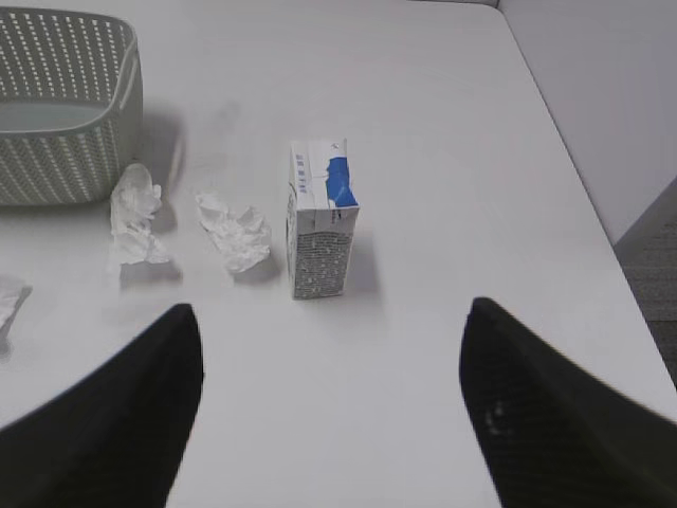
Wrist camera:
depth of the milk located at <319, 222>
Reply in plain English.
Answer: Estimated at 322 mm.
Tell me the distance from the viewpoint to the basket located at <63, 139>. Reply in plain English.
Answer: Depth: 355 mm.
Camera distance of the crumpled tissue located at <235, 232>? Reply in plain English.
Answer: Close to 392 mm.
